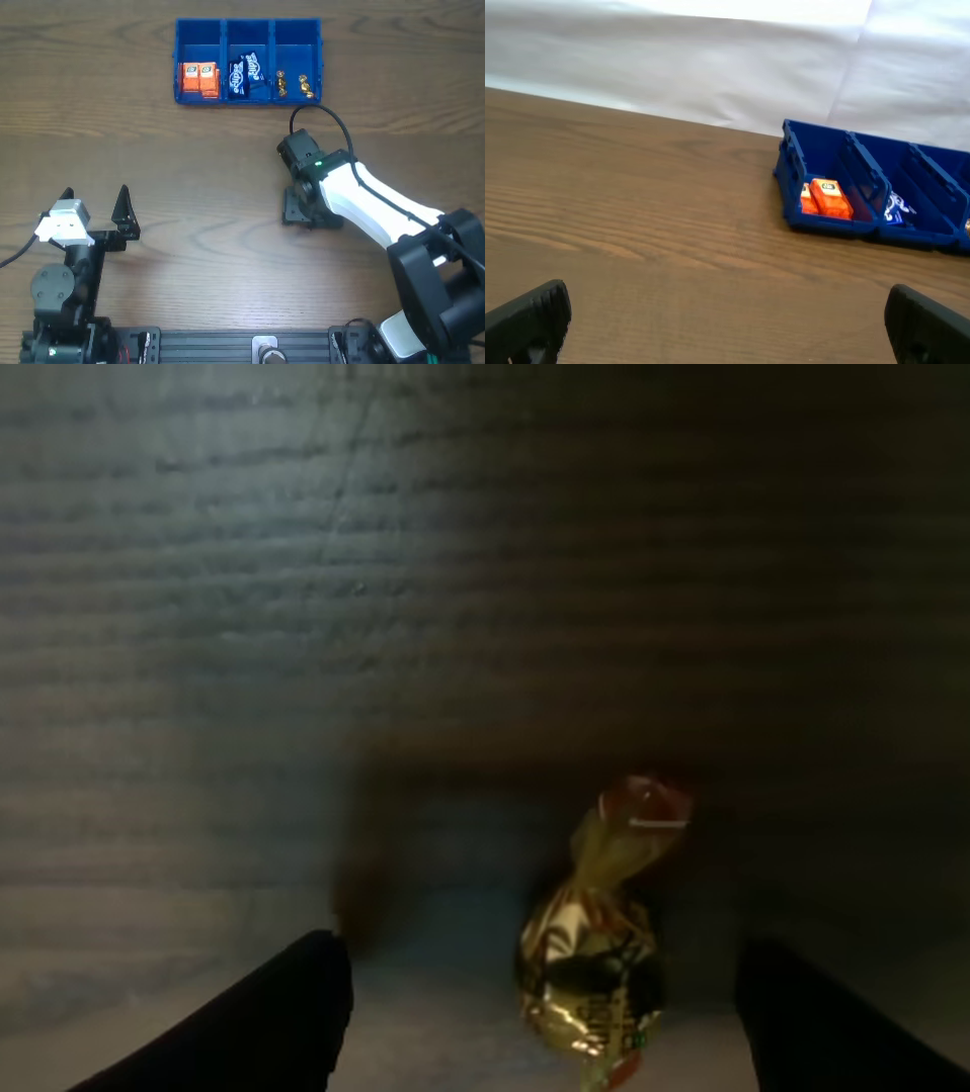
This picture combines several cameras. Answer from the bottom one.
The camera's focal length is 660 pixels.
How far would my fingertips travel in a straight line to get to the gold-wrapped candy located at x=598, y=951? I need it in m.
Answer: 0.013 m
